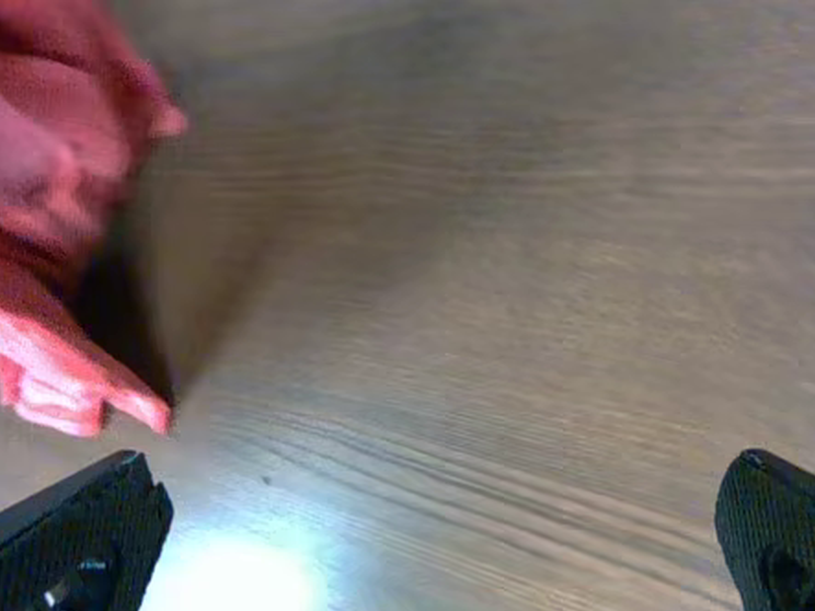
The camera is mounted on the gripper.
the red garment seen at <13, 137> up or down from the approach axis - Up.
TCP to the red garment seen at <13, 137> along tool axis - 30.0 centimetres.
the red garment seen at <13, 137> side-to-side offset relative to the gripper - 26.0 centimetres left.
